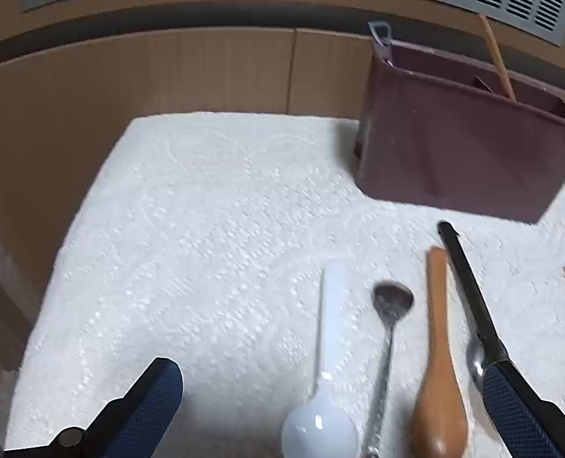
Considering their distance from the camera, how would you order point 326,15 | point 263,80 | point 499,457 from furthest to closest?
1. point 263,80
2. point 326,15
3. point 499,457

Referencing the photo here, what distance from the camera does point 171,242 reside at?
222mm

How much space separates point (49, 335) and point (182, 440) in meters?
0.101

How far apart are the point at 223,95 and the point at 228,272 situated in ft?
0.708

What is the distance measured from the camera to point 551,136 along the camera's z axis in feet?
0.657

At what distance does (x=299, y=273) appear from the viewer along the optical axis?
21.1 cm

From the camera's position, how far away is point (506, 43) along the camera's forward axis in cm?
28.3

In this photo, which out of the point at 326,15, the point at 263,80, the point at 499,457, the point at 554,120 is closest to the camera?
the point at 499,457

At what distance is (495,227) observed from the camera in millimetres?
253

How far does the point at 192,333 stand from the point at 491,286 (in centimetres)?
19.2

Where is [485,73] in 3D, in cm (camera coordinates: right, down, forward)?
(16.7, -13.8, 24.7)

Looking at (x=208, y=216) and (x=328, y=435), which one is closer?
(x=328, y=435)

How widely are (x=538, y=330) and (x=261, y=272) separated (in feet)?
0.609

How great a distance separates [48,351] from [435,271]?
239 mm

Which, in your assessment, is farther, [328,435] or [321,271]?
[321,271]

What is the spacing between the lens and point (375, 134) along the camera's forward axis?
0.237 meters

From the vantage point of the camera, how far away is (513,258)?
0.752ft

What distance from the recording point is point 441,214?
259mm

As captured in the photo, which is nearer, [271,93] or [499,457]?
[499,457]

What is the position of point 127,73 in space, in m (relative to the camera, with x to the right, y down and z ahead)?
(-0.165, -0.163, 0.323)

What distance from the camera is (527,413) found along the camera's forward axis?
64mm

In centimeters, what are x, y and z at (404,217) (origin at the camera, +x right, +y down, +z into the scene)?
(8.9, -0.9, 25.2)

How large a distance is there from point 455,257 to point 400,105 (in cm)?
10.9
